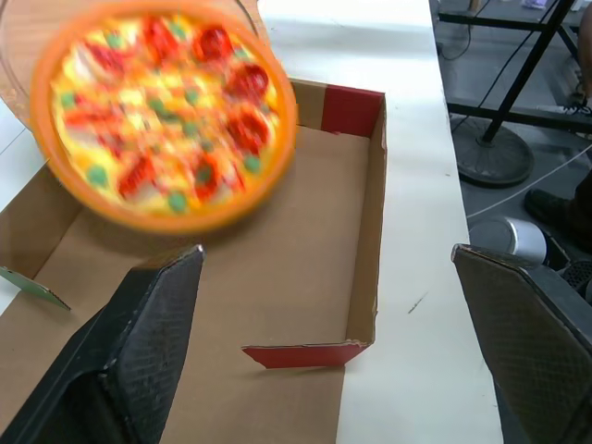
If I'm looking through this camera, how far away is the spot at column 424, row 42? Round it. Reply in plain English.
Measured from the camera, the spot at column 424, row 42 is 45 centimeters away.
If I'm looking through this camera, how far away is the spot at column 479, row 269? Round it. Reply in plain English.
Measured from the camera, the spot at column 479, row 269 is 9 centimeters away.
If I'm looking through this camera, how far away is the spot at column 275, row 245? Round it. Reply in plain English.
Measured from the camera, the spot at column 275, row 245 is 26 centimeters away.
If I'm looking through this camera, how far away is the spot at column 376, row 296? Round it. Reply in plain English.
Measured from the camera, the spot at column 376, row 296 is 19 centimeters away.
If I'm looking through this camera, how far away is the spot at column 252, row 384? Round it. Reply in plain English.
Measured from the camera, the spot at column 252, row 384 is 20 centimeters away.
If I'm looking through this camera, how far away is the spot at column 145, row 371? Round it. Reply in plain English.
Measured from the camera, the spot at column 145, row 371 is 6 centimeters away.
